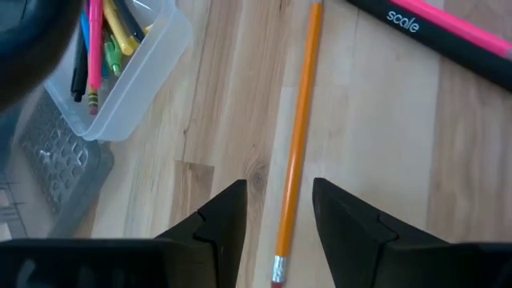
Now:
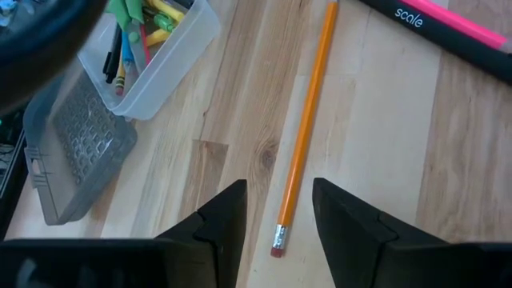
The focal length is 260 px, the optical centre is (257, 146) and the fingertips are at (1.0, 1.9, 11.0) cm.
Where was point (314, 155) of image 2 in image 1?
[309, 172]
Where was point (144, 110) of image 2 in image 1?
[119, 130]
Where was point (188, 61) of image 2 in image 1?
[162, 73]
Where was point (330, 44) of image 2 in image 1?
[317, 51]
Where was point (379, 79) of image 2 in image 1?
[374, 90]
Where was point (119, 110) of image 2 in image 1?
[91, 133]
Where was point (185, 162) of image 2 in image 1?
[169, 186]
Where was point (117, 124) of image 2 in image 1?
[89, 146]
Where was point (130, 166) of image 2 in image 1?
[108, 192]
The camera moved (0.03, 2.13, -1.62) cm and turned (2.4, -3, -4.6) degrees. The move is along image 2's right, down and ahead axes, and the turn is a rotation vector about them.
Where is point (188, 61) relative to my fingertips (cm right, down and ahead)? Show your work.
Match in image 1: (162, 73)
Lens distortion: small
Without the rotation = (162, 73) rotated by (-2.4, 3, 4.6) degrees = (184, 79)
Parallax in y = 79 - 61 = 18 px
Pixels from centre = 79 - 146 = -67 px
Depth = (focal length × move down - pixels from centre × move ahead) / parallax = (260 × 2.13 - (-67) × (-1.62)) / 18 = (553.8 - 108.54) / 18 = 445.26 / 18 = 24.7 cm
Right of the camera = (x - centre x) × depth / focal length = (188 - 257) × 24.7 / 260 = -6.6 cm
Down from the camera = (y - centre y) × depth / focal length = (61 - 146) × 24.7 / 260 = -8.1 cm
Offset = (right, down, depth) - fingertips = (-6.6, -8.1, 24.7) - (1.0, 1.9, 11.0) = (-7.6, -10.0, 13.7) cm
Between the fingers? no
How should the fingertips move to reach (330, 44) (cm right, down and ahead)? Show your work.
Match in image 1: (317, 51)
Lens distortion: small
Without the rotation = (317, 51) rotated by (-2.4, 3, 4.6) degrees = (338, 68)
Parallax in y = 68 - 44 = 24 px
Pixels from centre = 68 - 146 = -78 px
Depth = (focal length × move down - pixels from centre × move ahead) / parallax = (260 × 2.13 - (-78) × (-1.62)) / 24 = (553.8 - 126.36) / 24 = 427.44 / 24 = 17.8 cm
Right of the camera = (x - centre x) × depth / focal length = (330 - 257) × 17.8 / 260 = 5.0 cm
Down from the camera = (y - centre y) × depth / focal length = (44 - 146) × 17.8 / 260 = -7.0 cm
Offset = (right, down, depth) - fingertips = (5.0, -7.0, 17.8) - (1.0, 1.9, 11.0) = (4.0, -8.9, 6.8) cm
Between the fingers? no
